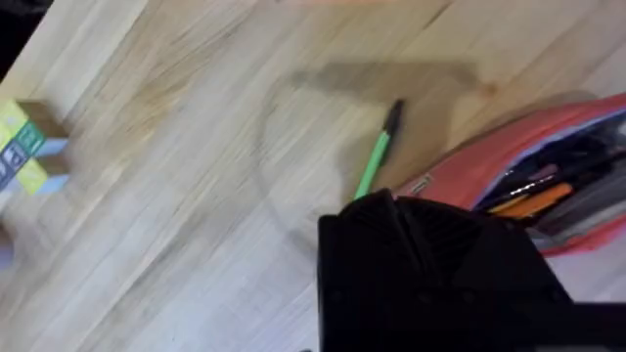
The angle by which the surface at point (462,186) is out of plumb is 31°.
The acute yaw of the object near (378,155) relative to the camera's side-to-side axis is 69°.
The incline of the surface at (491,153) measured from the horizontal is 77°.
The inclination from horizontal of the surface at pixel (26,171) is 3°.
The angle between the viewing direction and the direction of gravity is 12°.
